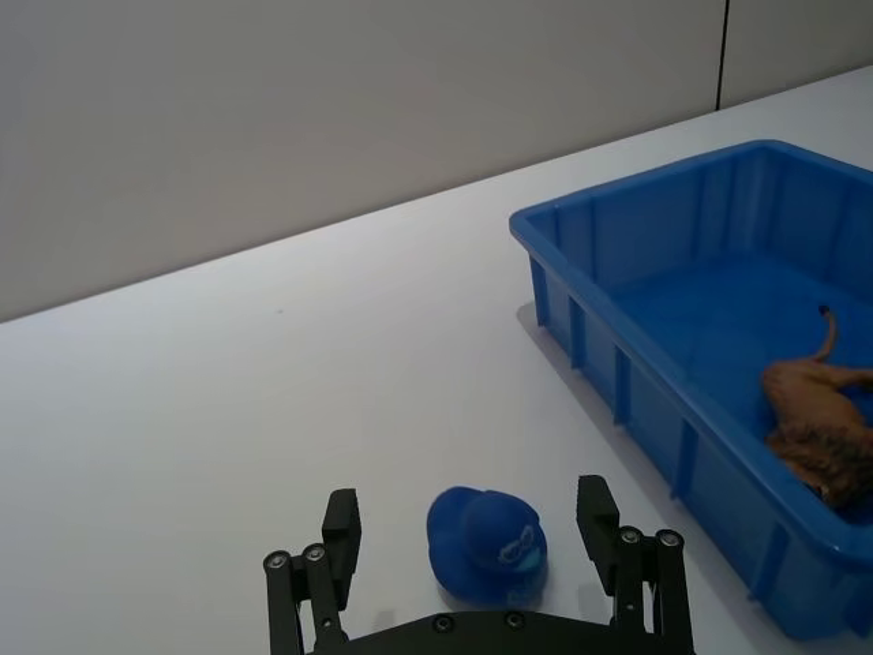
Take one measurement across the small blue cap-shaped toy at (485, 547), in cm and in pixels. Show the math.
True span ≈ 4.3 cm
Opposite edges: (429, 543), (546, 552)
Span in the image = √((546 − 429)² + (552 − 543)²) = 117 px
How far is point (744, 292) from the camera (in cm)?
31.1
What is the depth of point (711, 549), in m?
0.202
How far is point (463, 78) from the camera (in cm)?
48.5
